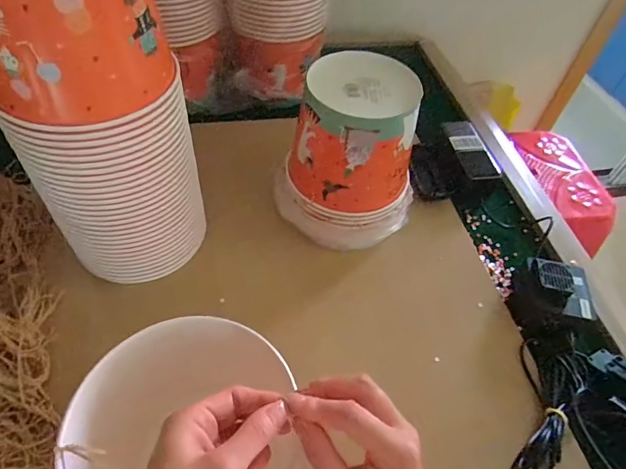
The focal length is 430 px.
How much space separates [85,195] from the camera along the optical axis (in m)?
0.41

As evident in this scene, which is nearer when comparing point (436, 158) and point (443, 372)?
point (443, 372)

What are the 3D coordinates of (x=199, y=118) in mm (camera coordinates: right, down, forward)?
(-199, -204, 756)

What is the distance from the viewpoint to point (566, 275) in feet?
1.70

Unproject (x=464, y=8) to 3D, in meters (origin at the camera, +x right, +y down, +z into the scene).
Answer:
(0.451, -0.674, 1.296)

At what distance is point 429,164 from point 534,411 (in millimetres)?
373

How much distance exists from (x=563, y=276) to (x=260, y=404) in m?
0.41

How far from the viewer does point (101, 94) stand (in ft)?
1.11

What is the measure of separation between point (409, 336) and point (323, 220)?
0.19m

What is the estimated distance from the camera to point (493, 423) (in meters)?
0.49

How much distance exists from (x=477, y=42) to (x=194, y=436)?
1.42 metres

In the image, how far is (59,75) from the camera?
0.32 metres

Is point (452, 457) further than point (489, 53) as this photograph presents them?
No

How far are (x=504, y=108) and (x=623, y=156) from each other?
1.31 m

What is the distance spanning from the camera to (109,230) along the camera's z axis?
1.464 ft

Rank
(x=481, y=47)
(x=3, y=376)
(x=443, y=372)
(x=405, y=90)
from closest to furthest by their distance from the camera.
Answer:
(x=3, y=376) < (x=405, y=90) < (x=443, y=372) < (x=481, y=47)

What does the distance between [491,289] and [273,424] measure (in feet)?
1.27

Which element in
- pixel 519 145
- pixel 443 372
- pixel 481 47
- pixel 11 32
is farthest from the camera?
pixel 481 47

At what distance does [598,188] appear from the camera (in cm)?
93.7

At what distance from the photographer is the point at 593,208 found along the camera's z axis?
0.91m

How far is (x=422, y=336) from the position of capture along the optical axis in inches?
22.24

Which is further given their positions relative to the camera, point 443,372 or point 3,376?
point 443,372

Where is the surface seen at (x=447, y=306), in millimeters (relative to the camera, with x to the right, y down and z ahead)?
(172, 92, 560)
